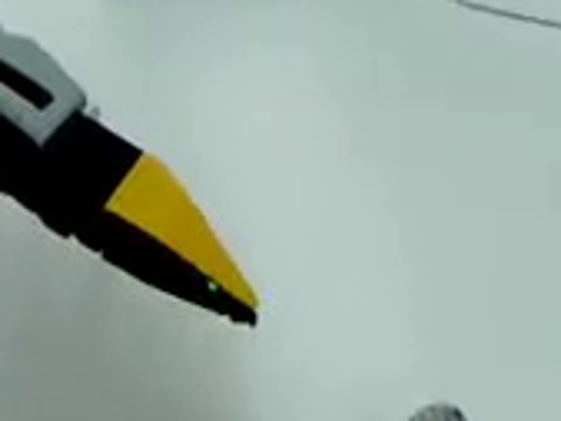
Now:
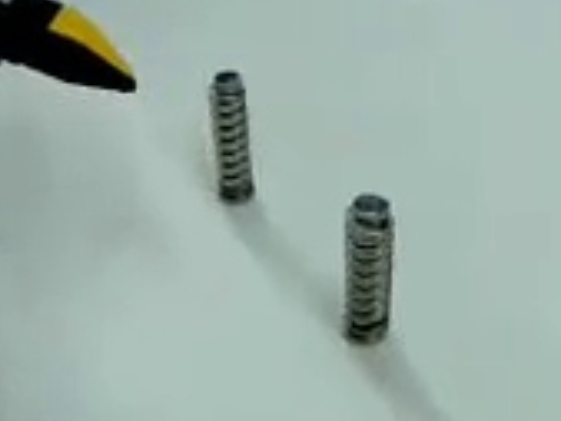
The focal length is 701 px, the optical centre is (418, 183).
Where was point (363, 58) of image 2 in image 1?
out of view
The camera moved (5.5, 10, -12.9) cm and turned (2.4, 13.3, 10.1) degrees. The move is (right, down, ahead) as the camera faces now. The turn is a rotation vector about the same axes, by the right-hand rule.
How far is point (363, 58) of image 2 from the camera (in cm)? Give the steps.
In image 1: out of view, so can't triangulate
Depth ≈ 40.6 cm
